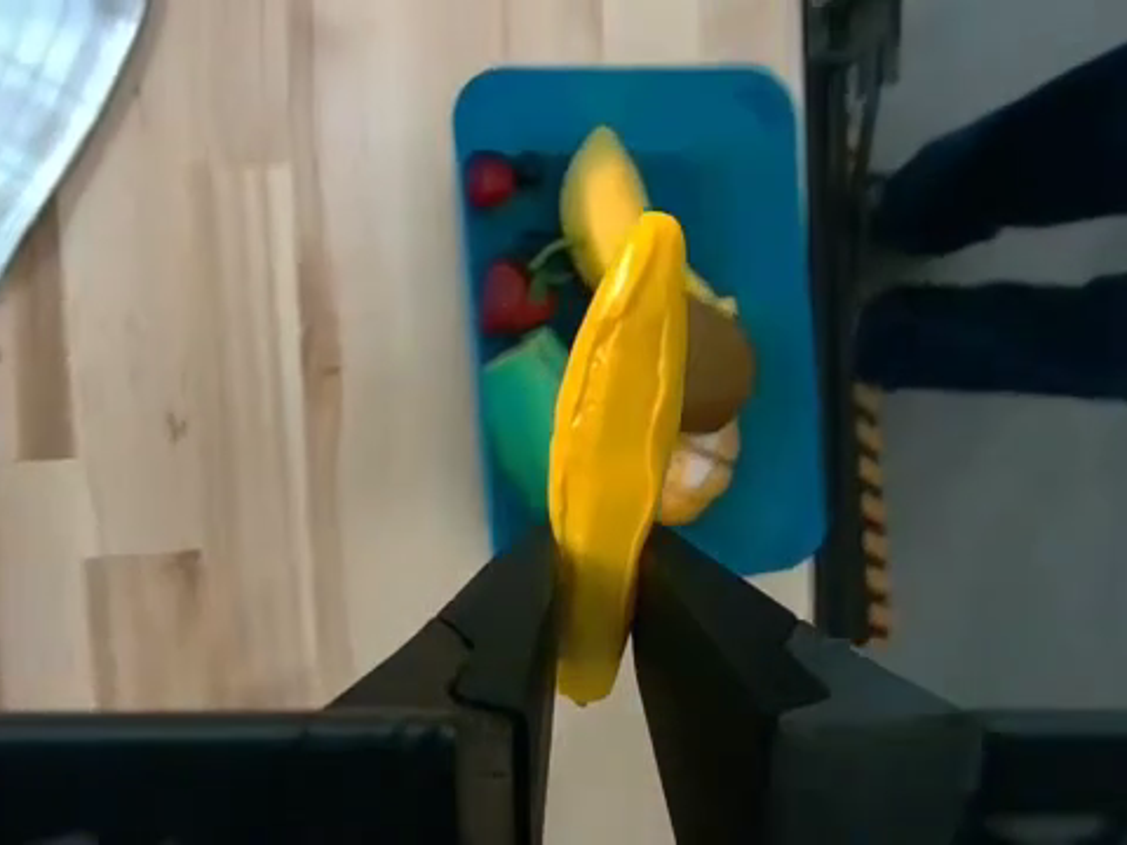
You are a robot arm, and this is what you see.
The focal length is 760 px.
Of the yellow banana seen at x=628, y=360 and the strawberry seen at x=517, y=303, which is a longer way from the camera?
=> the strawberry
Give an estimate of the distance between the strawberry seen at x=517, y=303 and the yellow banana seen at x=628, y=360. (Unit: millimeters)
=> 210 mm
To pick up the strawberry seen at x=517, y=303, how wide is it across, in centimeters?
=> 2.7 cm
